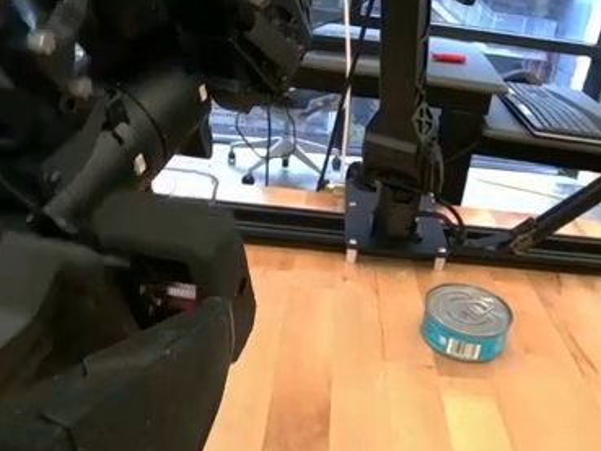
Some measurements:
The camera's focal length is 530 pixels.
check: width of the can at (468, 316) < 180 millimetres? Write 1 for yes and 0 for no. 1
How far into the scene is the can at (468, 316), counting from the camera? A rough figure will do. Roughly 0.51 metres.
